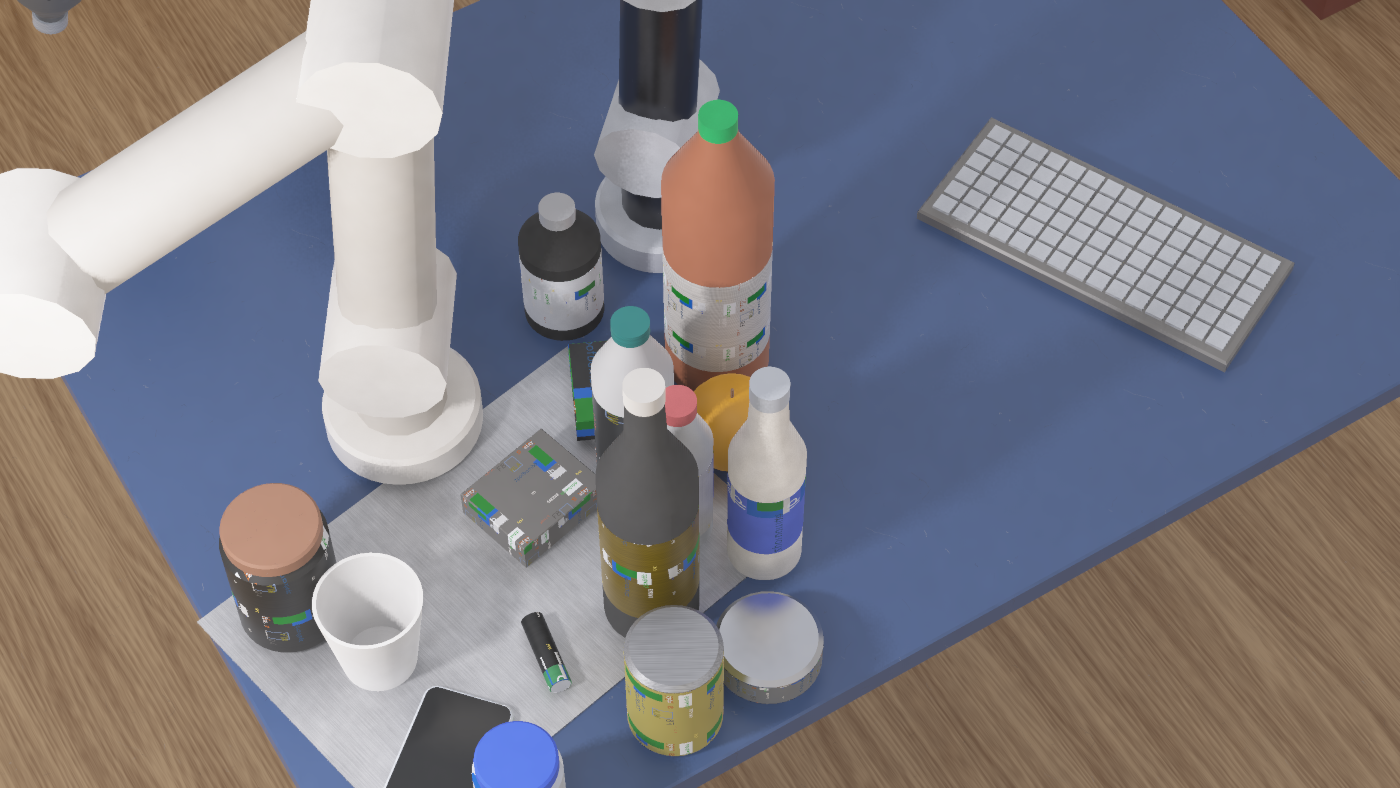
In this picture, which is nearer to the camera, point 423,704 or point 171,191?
point 171,191

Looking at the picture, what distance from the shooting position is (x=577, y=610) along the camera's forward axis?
6.666 feet

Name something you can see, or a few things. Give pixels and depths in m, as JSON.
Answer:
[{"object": "keyboard", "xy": [1107, 243], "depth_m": 2.221}]

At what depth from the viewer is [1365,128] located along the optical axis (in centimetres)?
334.5

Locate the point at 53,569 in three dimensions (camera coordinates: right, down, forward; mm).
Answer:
(-748, 203, 2971)

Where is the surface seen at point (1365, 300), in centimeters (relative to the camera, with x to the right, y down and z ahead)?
(57.2, -8.0, 220.6)

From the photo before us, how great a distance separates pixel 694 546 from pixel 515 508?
0.187 m

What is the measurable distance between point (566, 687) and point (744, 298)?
338 millimetres

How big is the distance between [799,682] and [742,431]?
202 millimetres

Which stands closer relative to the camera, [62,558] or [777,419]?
[777,419]

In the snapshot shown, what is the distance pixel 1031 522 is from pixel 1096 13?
568mm

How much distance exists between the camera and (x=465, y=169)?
2.292 metres

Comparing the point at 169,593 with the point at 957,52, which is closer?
the point at 957,52

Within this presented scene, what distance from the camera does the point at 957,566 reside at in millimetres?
2056

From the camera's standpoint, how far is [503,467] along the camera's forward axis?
2.074 meters

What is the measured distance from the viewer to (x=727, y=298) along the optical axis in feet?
6.675

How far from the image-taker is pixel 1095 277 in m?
2.200

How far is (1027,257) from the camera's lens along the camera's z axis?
87.26 inches
